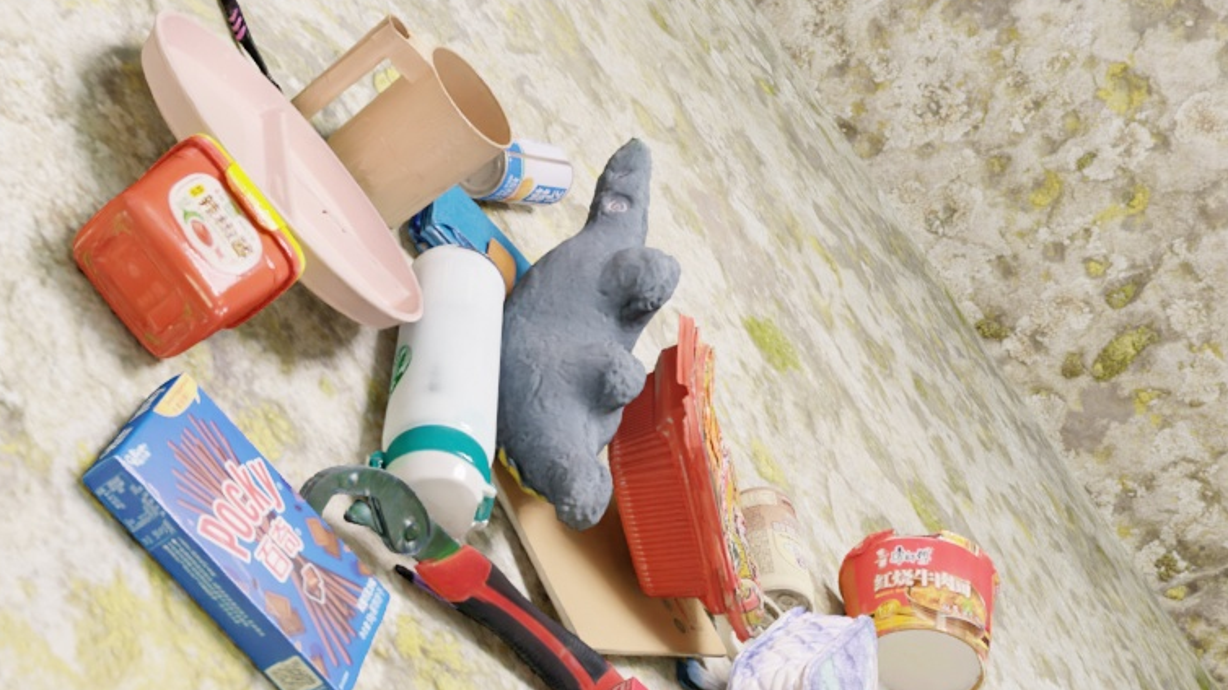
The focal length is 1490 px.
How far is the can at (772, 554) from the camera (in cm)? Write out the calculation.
Endpoints: (761, 485), (790, 609)
Real span: about 10.1 cm
Span in the image = sqrt((790 - 761)^2 + (609 - 485)^2) = 127 px
Depth = focal length * real span / span in the image = 1490 * 10.1 / 127 = 118.5 cm
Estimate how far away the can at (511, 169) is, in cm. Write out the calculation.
Endpoints: (460, 183), (571, 186)
Real span: about 8.9 cm
Span in the image = sqrt((571 - 460)^2 + (186 - 183)^2) = 111 px
Depth = focal length * real span / span in the image = 1490 * 8.9 / 111 = 119.5 cm
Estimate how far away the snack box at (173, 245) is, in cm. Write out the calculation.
Endpoints: (115, 316), (261, 194)
Real span: about 9.5 cm
Span in the image = sqrt((261 - 115)^2 + (316 - 194)^2) = 190 px
Depth = focal length * real span / span in the image = 1490 * 9.5 / 190 = 74.5 cm
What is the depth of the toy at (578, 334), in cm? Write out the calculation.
Endpoints: (639, 138), (530, 490)
Real span: about 24.2 cm
Span in the image = sqrt((639 - 530)^2 + (490 - 138)^2) = 368 px
Depth = focal length * real span / span in the image = 1490 * 24.2 / 368 = 98.0 cm
